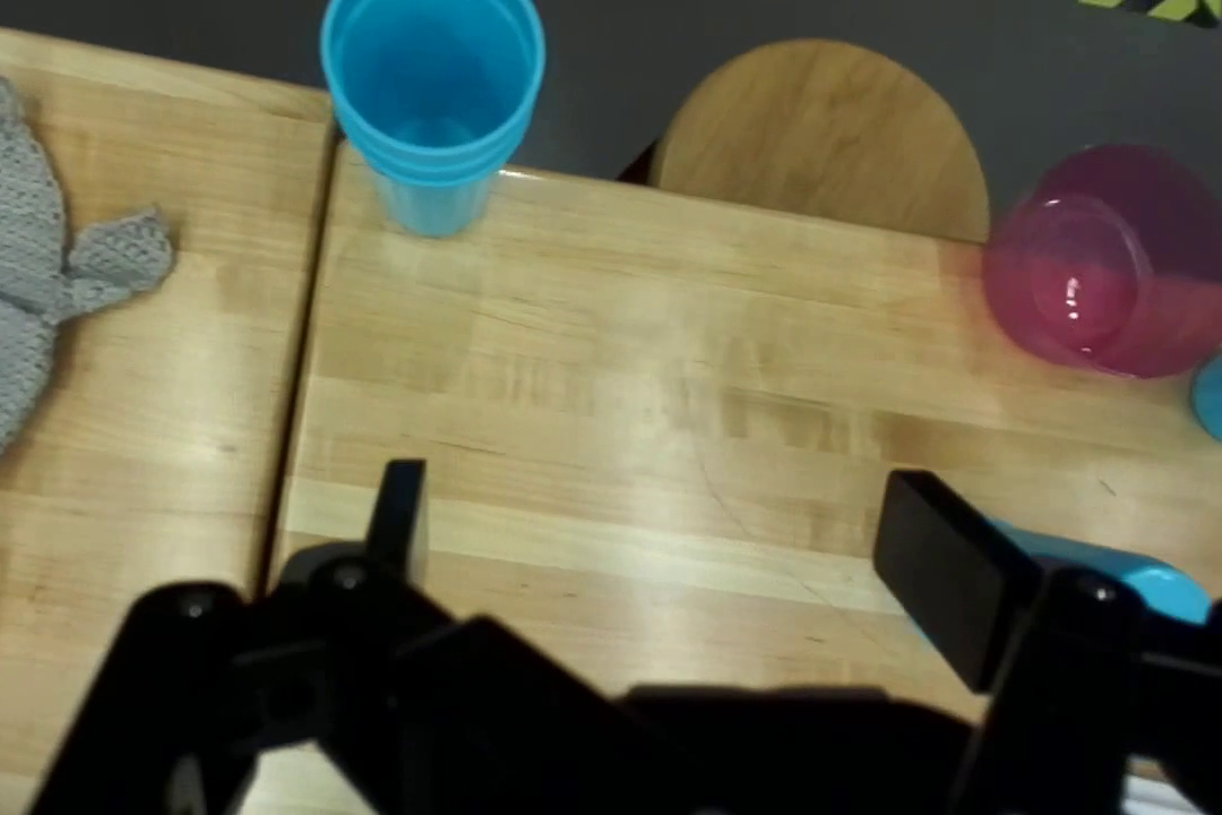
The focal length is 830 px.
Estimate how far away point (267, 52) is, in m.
1.469
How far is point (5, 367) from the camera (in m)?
0.388
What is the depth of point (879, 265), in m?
0.445
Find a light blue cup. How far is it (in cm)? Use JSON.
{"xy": [432, 60], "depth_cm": 35.1}
